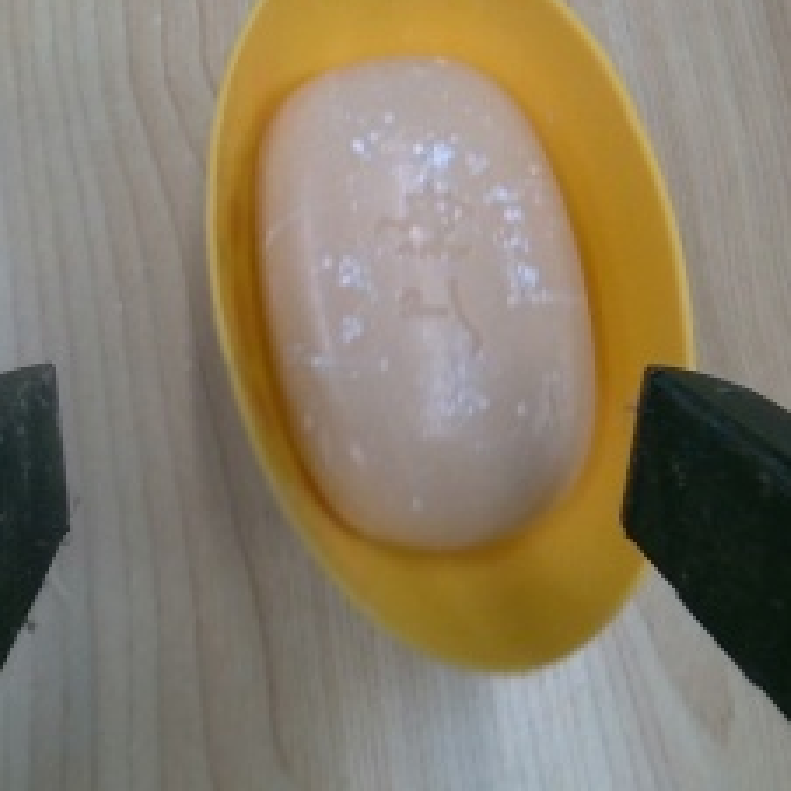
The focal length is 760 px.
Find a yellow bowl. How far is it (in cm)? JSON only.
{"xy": [502, 607], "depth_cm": 12.3}
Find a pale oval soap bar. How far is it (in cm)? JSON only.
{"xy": [428, 320], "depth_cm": 12.8}
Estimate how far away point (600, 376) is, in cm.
13.9
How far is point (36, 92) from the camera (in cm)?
19.4
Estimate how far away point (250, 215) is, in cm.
14.0
